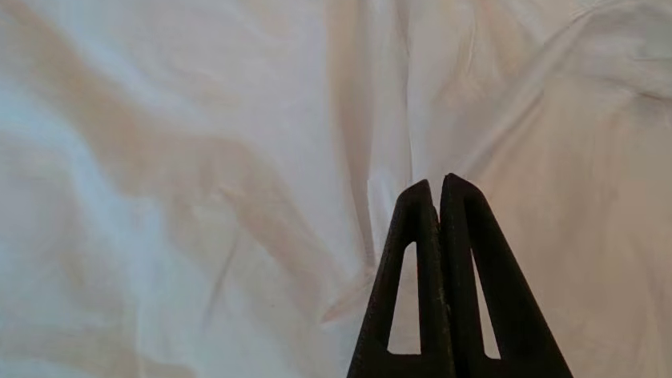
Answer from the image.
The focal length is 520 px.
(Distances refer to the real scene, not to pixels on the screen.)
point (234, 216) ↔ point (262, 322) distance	5.8 centimetres
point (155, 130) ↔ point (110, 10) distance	8.1 centimetres
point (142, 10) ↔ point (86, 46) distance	3.8 centimetres
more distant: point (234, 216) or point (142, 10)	point (142, 10)
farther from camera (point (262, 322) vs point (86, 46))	point (86, 46)
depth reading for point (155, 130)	29.4 centimetres
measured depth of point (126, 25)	31.5 centimetres
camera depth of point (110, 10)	31.7 centimetres
